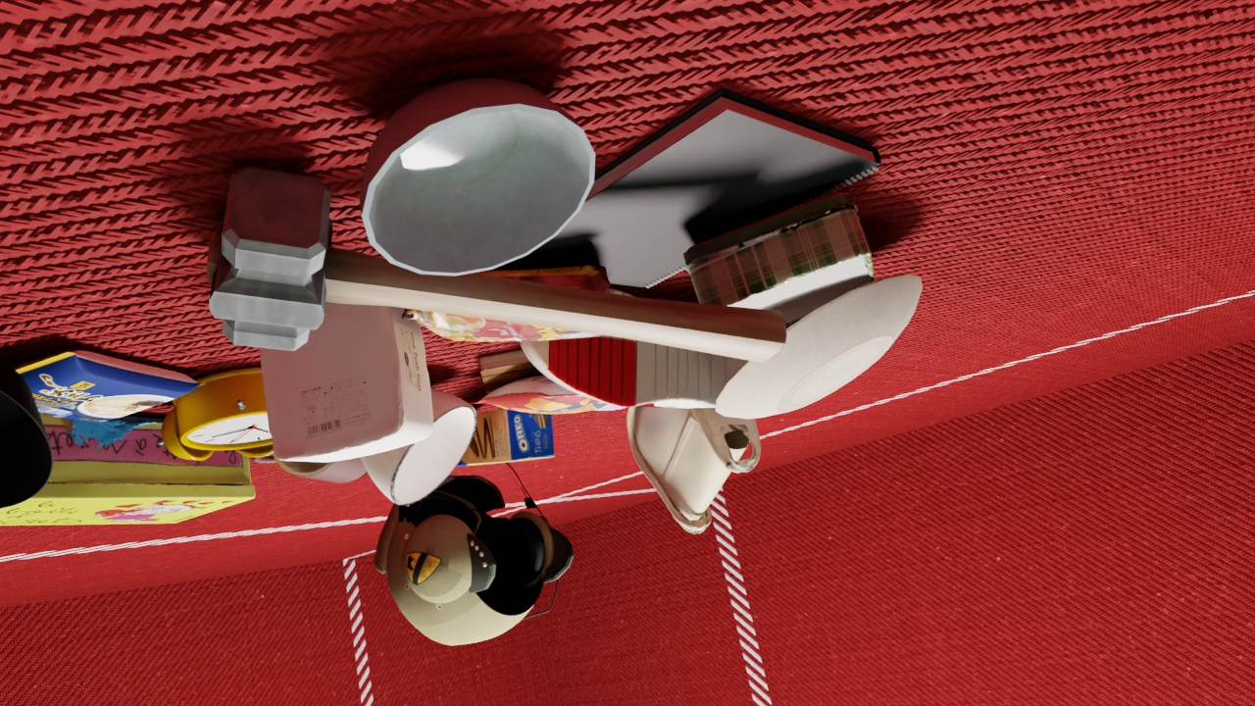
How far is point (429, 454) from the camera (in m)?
0.829
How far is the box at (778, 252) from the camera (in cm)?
64.9
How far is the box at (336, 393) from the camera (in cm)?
63.4
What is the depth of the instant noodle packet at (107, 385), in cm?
64.1
